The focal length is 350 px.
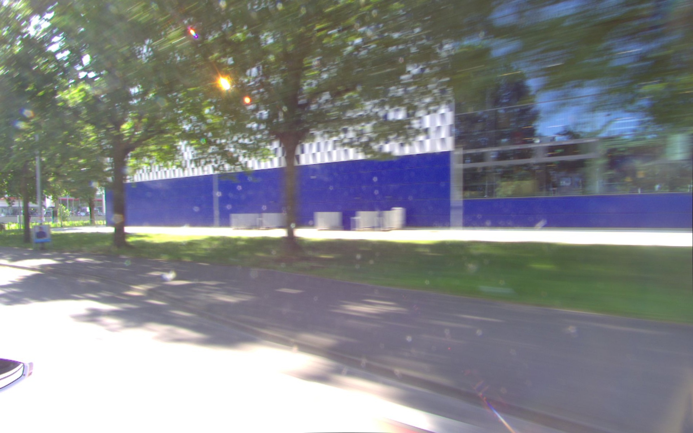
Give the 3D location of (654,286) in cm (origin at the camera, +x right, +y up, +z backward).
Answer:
(543, -107, -626)

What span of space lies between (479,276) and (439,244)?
663 centimetres

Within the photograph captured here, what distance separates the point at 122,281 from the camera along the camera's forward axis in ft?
29.2

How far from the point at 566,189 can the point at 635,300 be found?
1627 cm

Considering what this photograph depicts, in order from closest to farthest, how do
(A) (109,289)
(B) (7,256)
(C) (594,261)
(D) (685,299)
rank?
1. (D) (685,299)
2. (A) (109,289)
3. (C) (594,261)
4. (B) (7,256)

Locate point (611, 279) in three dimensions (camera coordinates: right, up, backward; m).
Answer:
(5.43, -1.11, -7.27)

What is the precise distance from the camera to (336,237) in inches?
727

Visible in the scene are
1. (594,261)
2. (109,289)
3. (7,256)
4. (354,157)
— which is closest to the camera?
(109,289)

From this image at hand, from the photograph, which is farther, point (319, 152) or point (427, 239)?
point (319, 152)

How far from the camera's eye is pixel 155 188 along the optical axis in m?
37.9

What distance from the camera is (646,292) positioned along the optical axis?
5.93m

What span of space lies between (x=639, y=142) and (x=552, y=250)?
2484 cm

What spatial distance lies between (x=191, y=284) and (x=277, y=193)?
21.9 meters

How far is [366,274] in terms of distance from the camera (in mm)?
8440

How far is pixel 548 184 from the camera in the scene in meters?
20.0

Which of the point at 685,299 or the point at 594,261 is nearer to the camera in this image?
the point at 685,299

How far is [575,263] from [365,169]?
17.6 m

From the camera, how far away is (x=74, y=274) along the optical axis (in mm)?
10582

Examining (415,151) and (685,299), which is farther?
(415,151)

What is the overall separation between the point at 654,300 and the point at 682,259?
5995 millimetres

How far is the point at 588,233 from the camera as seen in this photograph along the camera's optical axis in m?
17.5

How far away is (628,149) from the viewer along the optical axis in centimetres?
2676

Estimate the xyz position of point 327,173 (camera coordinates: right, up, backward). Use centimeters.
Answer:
(-147, 366, -2715)
